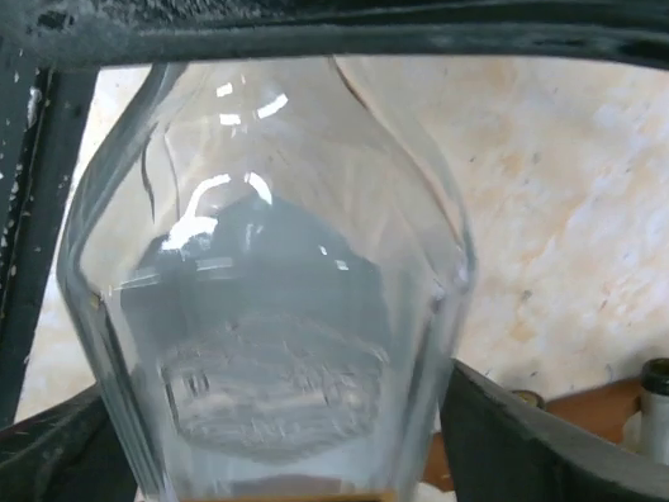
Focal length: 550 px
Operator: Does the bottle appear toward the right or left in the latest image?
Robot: Right.
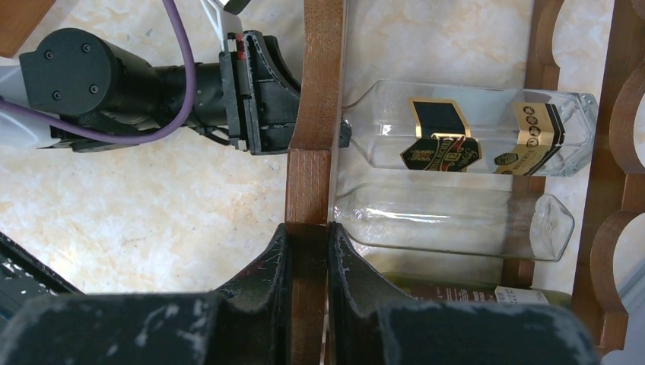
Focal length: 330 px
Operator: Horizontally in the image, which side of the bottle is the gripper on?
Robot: Left.
